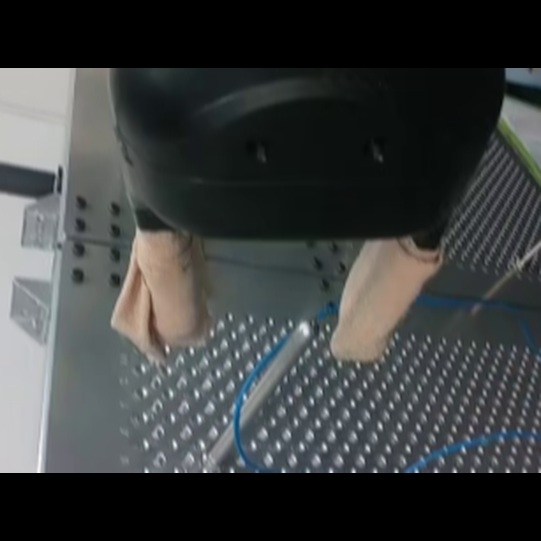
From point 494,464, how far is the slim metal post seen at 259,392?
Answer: Looks like 28.5 cm.
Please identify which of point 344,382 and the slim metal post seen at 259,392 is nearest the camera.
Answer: Closer: the slim metal post seen at 259,392
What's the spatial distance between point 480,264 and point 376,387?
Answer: Roughly 31.1 cm.
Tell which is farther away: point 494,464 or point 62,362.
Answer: I think point 494,464.
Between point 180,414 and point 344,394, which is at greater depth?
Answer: Point 344,394 is the more distant one.
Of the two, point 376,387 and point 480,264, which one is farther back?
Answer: Looks like point 480,264.
